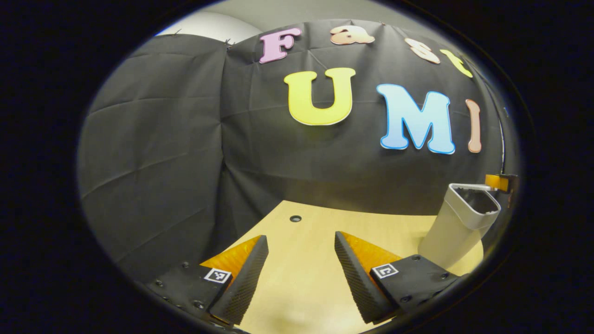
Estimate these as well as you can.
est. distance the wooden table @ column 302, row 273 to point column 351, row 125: 72 centimetres
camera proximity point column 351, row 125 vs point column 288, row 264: point column 288, row 264
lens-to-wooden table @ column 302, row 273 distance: 38 centimetres
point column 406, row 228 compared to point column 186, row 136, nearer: point column 406, row 228
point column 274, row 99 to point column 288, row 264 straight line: 89 centimetres
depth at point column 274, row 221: 70 centimetres
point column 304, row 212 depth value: 78 centimetres
